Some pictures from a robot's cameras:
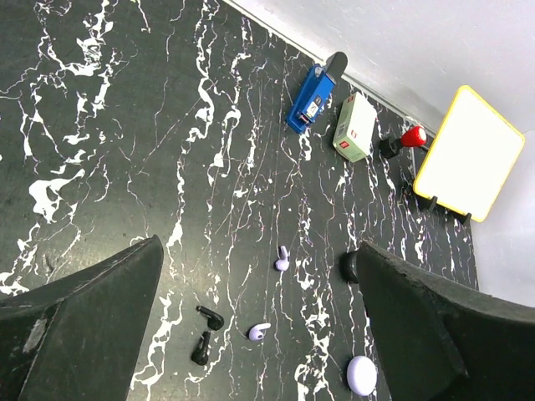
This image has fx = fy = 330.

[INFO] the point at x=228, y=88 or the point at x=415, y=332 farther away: The point at x=228, y=88.
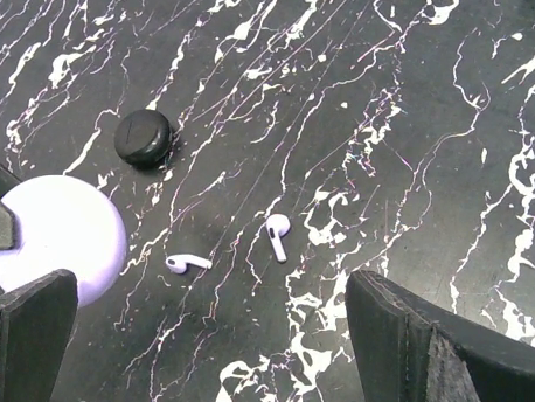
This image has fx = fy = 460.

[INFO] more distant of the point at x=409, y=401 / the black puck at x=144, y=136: The black puck at x=144, y=136.
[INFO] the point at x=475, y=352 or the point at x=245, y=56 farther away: The point at x=245, y=56.
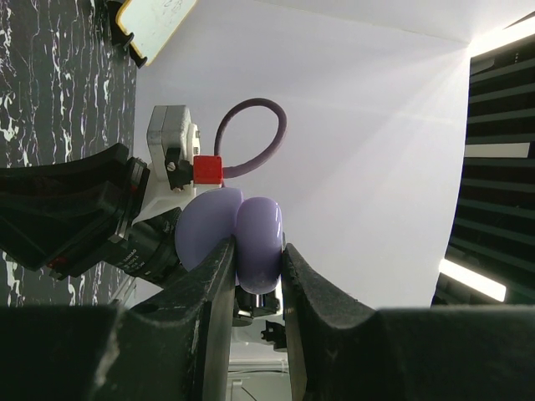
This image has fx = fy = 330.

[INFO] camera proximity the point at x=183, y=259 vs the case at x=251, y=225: The case at x=251, y=225.
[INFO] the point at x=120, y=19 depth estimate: 520 mm.
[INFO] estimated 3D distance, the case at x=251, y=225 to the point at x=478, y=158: 2766 mm.
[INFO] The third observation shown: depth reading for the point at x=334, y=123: 920 mm.
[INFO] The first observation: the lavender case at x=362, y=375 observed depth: 440 mm.
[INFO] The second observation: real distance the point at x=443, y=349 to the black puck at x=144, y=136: 317 mm.
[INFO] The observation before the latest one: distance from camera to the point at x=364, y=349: 130 mm.
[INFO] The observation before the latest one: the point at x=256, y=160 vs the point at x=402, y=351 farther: The point at x=256, y=160.
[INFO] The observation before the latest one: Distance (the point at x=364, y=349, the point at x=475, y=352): 53 mm.
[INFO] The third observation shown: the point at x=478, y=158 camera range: 2372 mm.
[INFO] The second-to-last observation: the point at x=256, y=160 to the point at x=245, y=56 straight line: 100 mm.
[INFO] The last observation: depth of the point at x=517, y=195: 2107 mm.
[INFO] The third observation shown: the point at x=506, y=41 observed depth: 2275 mm.
